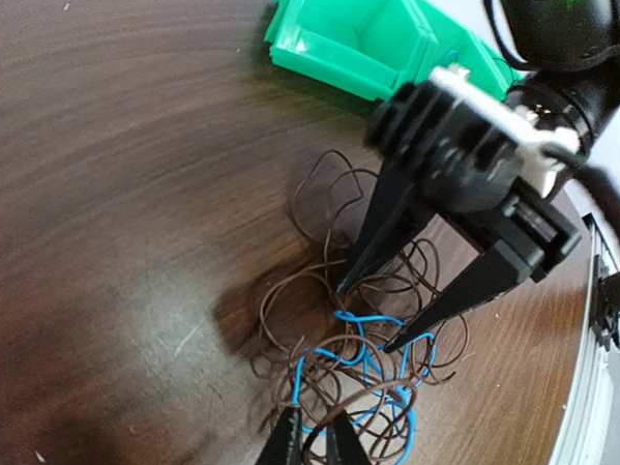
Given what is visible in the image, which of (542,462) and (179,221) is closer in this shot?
(179,221)

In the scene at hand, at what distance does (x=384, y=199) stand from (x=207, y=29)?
8.48 inches

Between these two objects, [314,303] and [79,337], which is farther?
[314,303]

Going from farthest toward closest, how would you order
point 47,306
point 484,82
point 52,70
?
point 484,82 → point 52,70 → point 47,306

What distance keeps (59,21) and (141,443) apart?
285 mm

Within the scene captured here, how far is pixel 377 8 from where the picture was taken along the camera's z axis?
1.080 feet

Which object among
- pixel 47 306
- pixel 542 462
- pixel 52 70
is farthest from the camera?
pixel 542 462

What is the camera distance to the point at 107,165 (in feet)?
0.54

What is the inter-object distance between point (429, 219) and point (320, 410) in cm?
11.5

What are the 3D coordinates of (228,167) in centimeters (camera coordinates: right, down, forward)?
(-4.9, -3.9, 20.1)

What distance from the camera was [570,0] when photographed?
0.294 feet

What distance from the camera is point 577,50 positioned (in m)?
0.11

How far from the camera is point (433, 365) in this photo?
0.21 meters

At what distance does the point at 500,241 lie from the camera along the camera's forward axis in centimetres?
13.0

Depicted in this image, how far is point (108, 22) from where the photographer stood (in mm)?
205

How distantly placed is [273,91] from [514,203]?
0.624ft

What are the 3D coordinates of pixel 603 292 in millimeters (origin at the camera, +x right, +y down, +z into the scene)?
(457, 91, 403)

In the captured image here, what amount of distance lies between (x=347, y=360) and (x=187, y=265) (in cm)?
9.8

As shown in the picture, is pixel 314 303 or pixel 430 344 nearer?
pixel 314 303

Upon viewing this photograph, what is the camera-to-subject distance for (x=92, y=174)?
15.8 cm

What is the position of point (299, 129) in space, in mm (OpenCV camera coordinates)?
(-7, -74, 244)

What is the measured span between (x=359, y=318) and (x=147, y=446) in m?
0.13

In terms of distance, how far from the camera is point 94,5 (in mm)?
205
